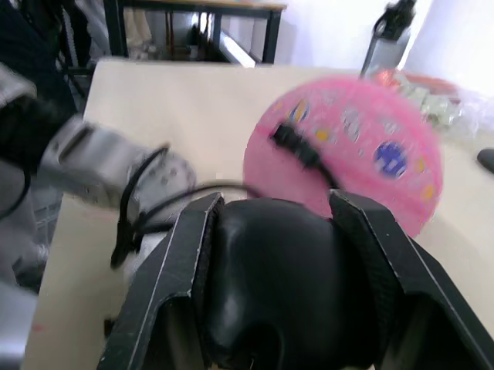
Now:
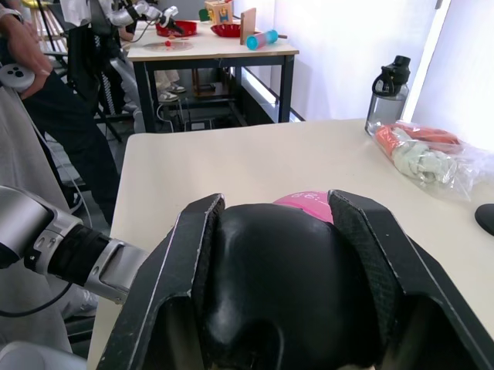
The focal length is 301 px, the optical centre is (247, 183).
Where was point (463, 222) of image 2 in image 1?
[466, 164]
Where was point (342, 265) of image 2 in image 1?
on the gripper
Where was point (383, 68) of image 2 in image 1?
[387, 7]
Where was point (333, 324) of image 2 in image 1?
on the gripper
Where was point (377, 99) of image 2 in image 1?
[378, 41]
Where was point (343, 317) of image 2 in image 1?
on the gripper
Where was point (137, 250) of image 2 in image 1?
[112, 140]
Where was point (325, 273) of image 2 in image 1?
on the gripper
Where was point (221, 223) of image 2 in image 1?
on the gripper
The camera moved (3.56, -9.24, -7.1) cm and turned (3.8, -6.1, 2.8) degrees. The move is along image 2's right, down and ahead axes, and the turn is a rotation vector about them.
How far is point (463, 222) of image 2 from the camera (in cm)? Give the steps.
Match in image 1: (466, 164)
Lens distortion: small
Corrected for the turn = (466, 164) rotated by (-3.8, 6.1, -2.8) degrees = (518, 171)
Disparity in x = 518 − 463 = 55 px
Pixels from centre = 518 − 247 = 271 px
Depth = (focal length × move right − pixels from centre × move ahead) / disparity = (301 × 3.56 − 271 × (-7.1)) / 55 = (1071.56 − (-1924.1)) / 55 = 2995.66 / 55 = 54.5 cm
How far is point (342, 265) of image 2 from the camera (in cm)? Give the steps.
Match in image 1: it moves with the camera, so can't triangulate
Depth by eye ≈ 7.0 cm
